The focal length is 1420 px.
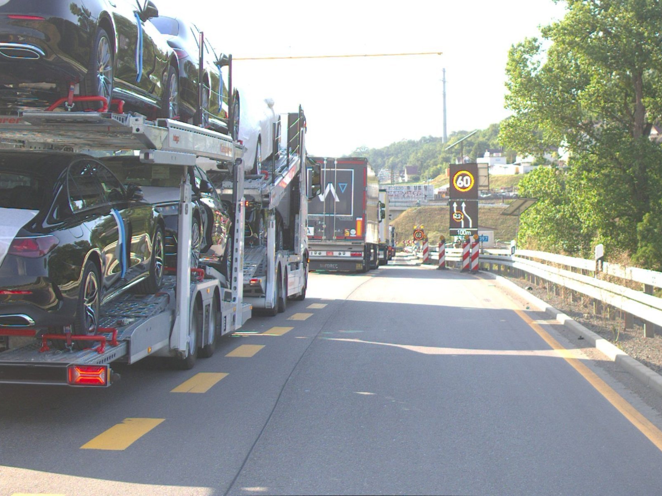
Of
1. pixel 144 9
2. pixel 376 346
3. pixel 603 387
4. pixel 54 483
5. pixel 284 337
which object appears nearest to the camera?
pixel 54 483

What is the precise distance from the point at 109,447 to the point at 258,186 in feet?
39.3

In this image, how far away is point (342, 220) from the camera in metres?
49.2

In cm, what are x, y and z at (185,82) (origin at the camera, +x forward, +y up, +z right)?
(1413, 163, -145)

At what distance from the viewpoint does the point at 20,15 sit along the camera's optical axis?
31.6 feet

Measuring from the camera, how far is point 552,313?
981 inches

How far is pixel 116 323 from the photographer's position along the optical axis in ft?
40.0

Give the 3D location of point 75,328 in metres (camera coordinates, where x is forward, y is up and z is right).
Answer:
(10.41, -0.59, -1.87)

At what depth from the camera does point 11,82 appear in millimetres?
10919

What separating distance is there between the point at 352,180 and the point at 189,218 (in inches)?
1417

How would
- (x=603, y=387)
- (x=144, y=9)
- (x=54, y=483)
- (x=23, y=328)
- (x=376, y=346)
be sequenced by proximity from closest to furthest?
(x=54, y=483) < (x=23, y=328) < (x=144, y=9) < (x=603, y=387) < (x=376, y=346)

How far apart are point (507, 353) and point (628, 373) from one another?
2.59 m

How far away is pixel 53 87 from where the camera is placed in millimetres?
10675

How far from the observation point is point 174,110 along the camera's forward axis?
1381 cm

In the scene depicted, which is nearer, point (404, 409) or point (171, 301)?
point (404, 409)

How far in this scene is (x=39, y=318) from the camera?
11481 mm

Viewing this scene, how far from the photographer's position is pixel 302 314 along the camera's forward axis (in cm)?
2377

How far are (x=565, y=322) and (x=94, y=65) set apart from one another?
44.8 ft

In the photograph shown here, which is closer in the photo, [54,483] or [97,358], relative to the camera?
[54,483]

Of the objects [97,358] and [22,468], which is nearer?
[22,468]

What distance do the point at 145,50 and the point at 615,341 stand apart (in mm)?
8265

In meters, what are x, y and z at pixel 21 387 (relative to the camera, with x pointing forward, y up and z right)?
(9.86, -0.96, -2.15)

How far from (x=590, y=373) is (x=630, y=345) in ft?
9.46
